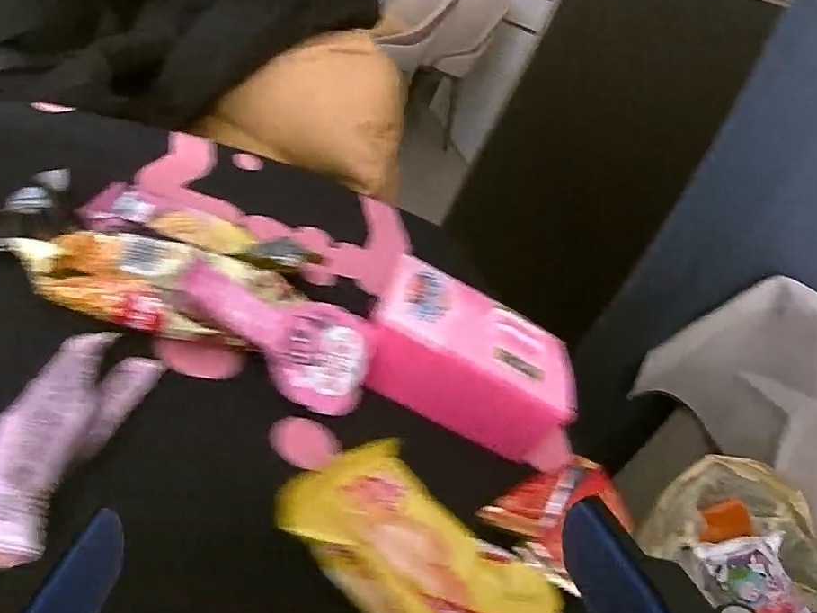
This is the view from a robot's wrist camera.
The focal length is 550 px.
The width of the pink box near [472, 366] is 7.0 centimetres.
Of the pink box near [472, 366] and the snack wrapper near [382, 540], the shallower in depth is the snack wrapper.
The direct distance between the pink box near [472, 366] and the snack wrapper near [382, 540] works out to 9.9 centimetres.
